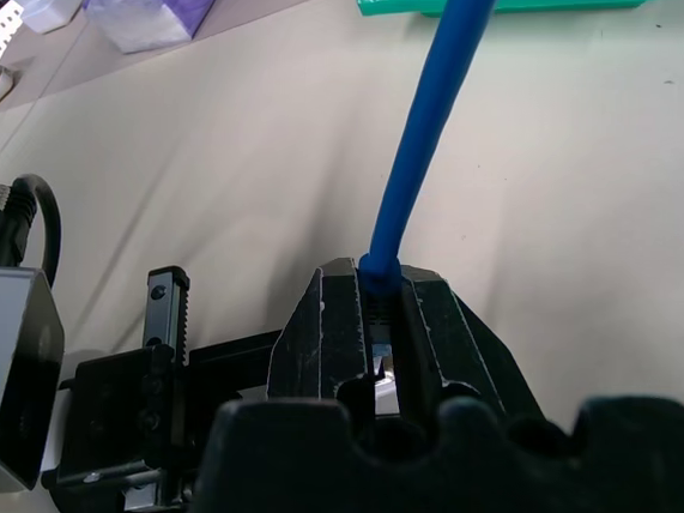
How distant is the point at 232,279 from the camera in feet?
0.702

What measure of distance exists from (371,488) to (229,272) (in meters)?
0.176

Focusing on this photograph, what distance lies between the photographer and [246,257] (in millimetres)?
217

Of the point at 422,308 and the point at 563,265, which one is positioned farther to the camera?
the point at 563,265

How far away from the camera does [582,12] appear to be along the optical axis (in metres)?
0.183

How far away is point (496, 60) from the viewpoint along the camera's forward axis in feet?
0.638

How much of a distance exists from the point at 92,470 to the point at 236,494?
0.114m

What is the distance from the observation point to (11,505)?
0.134 m

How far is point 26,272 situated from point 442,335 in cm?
9.5

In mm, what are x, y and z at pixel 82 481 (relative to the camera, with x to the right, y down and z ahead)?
(-76, 66, 137)

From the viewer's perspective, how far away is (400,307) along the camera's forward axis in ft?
0.292

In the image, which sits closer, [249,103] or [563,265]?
[563,265]

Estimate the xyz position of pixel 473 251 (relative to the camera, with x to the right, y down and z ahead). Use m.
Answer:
(0.044, -0.002, 0.161)

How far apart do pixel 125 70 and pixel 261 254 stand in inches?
10.26

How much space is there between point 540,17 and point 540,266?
110mm

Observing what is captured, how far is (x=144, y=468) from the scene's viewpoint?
0.449 ft

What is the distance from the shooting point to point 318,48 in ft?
0.856

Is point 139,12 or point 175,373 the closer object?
point 175,373

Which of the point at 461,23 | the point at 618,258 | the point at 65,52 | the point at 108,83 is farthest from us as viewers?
the point at 65,52

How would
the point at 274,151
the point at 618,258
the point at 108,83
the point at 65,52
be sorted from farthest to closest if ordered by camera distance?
the point at 65,52 > the point at 108,83 > the point at 274,151 > the point at 618,258

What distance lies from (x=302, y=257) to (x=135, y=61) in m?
0.274

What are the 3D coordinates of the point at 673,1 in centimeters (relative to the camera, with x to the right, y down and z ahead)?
(11.4, -8.7, 16.6)

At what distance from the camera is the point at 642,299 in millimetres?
128
